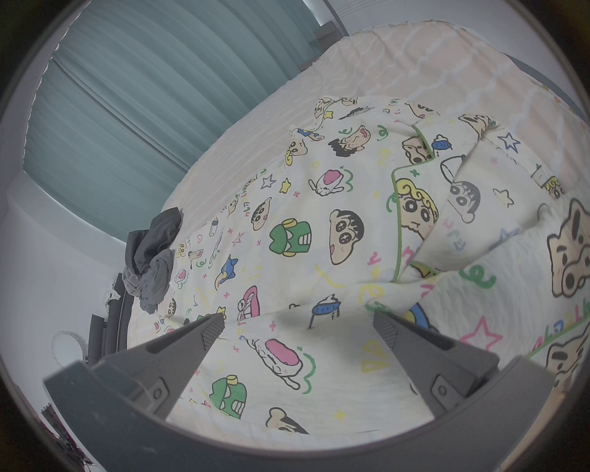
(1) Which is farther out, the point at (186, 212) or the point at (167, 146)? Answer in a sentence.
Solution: The point at (167, 146) is further away.
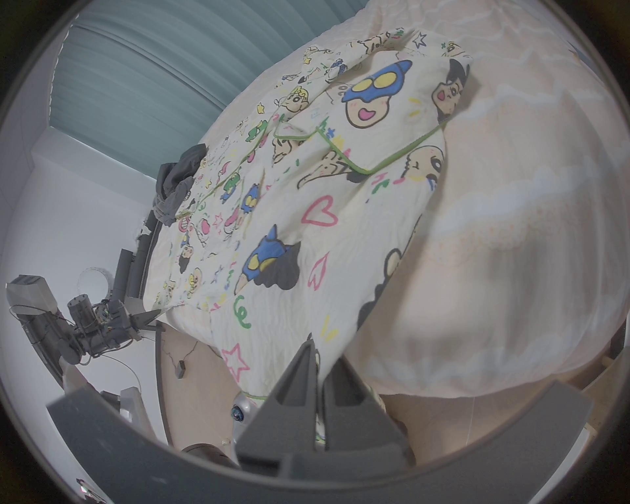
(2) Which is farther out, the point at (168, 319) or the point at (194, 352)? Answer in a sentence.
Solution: The point at (194, 352) is further away.
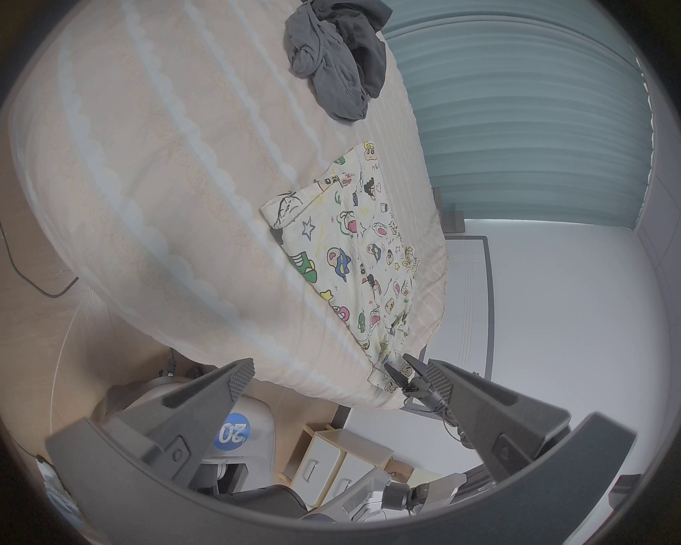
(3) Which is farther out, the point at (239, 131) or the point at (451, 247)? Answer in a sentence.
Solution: The point at (451, 247) is further away.
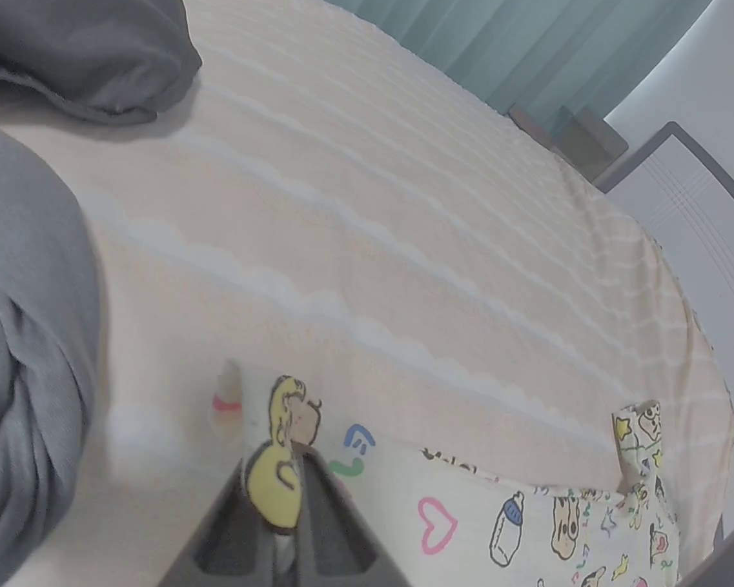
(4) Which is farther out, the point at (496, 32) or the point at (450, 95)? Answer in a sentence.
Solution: The point at (496, 32) is further away.
